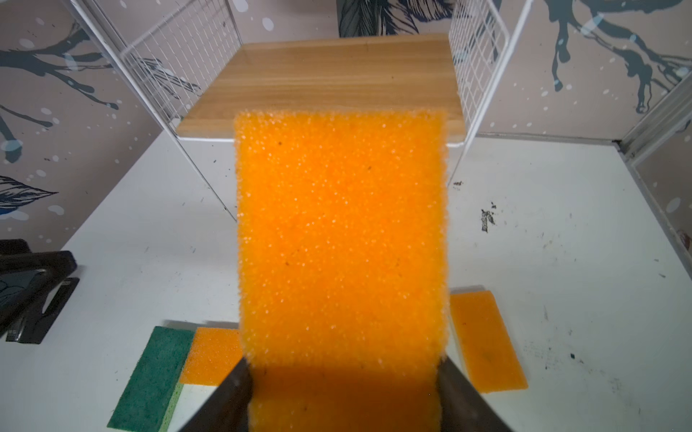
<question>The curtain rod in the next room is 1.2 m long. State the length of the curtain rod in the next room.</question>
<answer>1.2 m</answer>
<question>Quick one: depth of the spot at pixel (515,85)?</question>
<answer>About 51.4 cm</answer>
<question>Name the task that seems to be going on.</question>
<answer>Picking up and moving sponges</answer>
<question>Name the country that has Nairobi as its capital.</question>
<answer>Nairobi is the capital of Kenya.</answer>
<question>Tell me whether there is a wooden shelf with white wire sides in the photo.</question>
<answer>Yes, there is a wooden shelf with white wire sides.</answer>
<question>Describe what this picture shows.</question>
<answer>A gripper holds an orange sponge above a white surface where more sponges lie, with a wooden shelf with white wire sides and patterned wallpaper behind.</answer>
